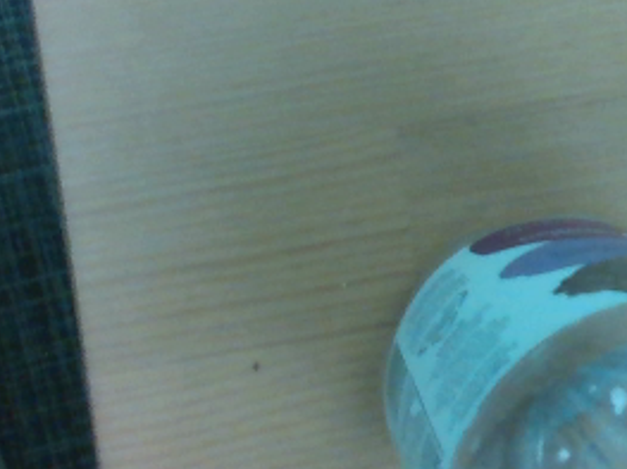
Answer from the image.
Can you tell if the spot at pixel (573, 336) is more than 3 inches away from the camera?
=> yes
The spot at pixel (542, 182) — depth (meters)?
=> 0.254 meters
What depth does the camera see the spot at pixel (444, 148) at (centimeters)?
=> 25.3 centimeters
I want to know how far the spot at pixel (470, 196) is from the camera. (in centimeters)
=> 25.4 centimeters
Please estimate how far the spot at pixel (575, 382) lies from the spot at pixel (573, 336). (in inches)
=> 0.3 inches
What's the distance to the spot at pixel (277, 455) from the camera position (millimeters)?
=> 260 millimeters
